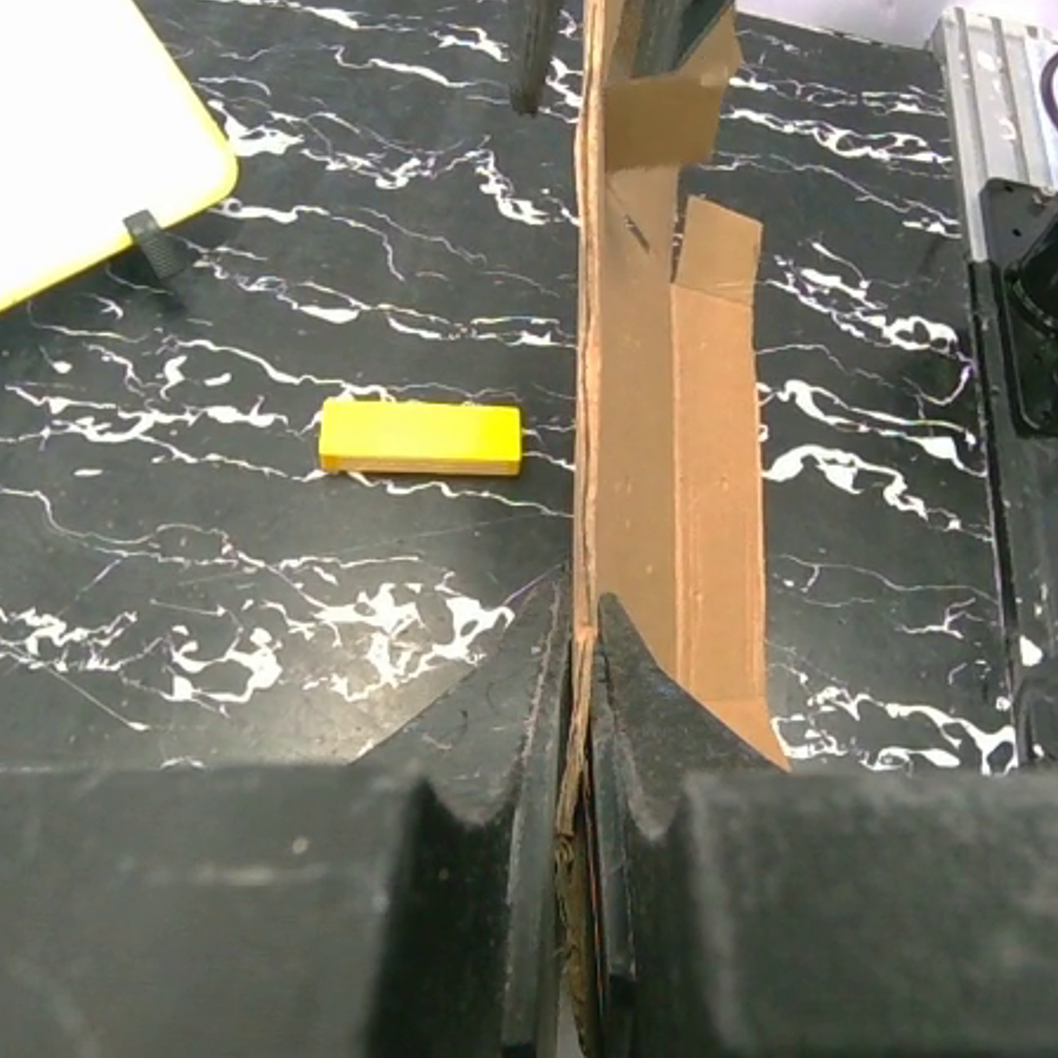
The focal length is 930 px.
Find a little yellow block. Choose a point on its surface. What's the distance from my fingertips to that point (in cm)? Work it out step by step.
Where the fingertips would meet: pixel (578, 615), depth ~ 14.9 cm
Little yellow block: pixel (395, 438), depth ~ 40.6 cm
Ahead = object depth - fingertip depth = 40.6 - 14.9 = 25.7 cm
Right of the fingertips ~ -8.3 cm
Down from the fingertips ~ -4.5 cm
Distance = sqrt(ahead**2 + right**2 + down**2) = sqrt(25.7**2 + (-8.3)**2 + (-4.5)**2) = 27.4 cm
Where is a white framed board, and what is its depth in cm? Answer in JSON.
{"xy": [27, 114], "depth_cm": 40.6}
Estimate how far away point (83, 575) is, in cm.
36.7
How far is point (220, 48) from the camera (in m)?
0.541
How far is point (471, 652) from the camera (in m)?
0.378
